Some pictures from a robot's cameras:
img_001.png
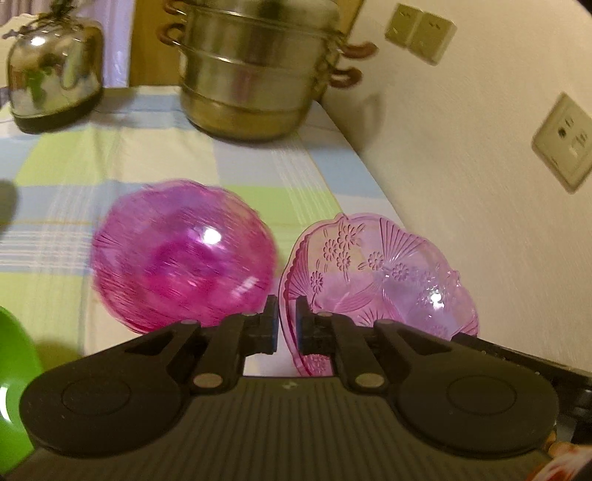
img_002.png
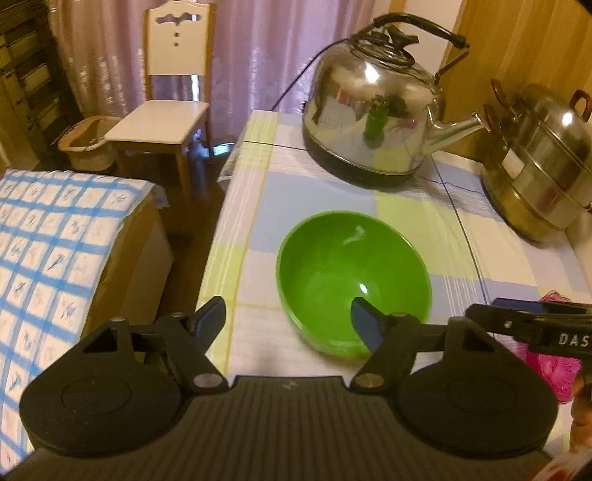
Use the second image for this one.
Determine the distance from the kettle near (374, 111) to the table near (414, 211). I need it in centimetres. Approx. 17.5 cm
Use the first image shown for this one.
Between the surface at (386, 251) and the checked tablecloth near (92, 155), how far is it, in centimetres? Approx. 43.1 cm
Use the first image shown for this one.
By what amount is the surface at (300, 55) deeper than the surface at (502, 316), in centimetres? Approx. 7.4 cm
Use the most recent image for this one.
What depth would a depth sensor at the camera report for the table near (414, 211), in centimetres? Approx. 41.7 cm
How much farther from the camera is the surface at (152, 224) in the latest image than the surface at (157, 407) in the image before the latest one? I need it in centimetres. 79.8 cm
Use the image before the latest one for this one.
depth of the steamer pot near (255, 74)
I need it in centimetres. Approx. 35.8 cm
